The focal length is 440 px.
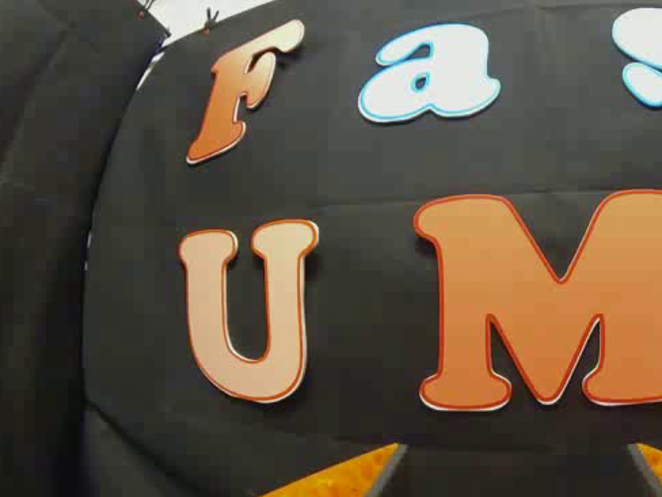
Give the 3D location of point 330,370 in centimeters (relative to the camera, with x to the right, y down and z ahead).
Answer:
(-1.0, 20.4, 63.9)

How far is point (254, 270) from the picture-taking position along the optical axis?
733mm

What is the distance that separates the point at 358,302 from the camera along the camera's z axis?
628 mm

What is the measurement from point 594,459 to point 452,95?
662 mm

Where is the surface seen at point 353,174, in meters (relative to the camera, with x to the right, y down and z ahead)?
(0.031, -0.128, 0.668)

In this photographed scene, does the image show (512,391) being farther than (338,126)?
No

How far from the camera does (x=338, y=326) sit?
0.637 metres

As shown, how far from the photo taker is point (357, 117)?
0.693 meters

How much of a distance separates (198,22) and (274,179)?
75.8 cm

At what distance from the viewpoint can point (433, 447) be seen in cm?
56.0

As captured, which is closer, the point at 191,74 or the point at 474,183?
the point at 474,183

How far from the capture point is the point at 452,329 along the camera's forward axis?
551mm

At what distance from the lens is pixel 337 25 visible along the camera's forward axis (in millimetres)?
770

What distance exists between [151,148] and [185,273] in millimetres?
360

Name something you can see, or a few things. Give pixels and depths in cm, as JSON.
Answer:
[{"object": "black cloth wall", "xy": [525, 412], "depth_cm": 50.7}]

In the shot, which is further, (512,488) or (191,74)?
(191,74)

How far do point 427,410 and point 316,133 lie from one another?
528 mm

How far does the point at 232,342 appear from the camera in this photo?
2.432 feet
